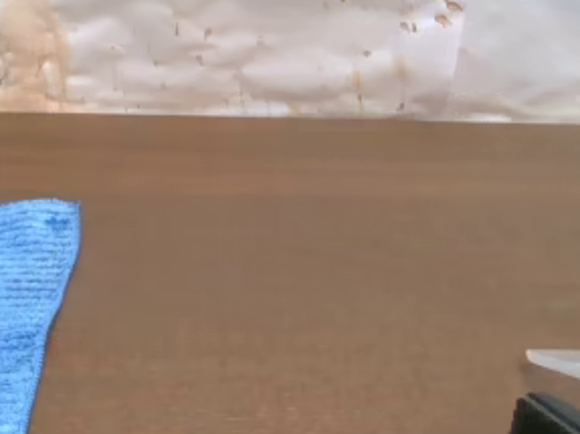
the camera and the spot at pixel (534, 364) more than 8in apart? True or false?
True
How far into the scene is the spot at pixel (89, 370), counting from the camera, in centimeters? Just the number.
32.6
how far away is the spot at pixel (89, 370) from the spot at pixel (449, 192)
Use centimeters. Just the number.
32.1
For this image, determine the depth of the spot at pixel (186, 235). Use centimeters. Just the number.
44.2
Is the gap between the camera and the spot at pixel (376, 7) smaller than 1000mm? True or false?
True
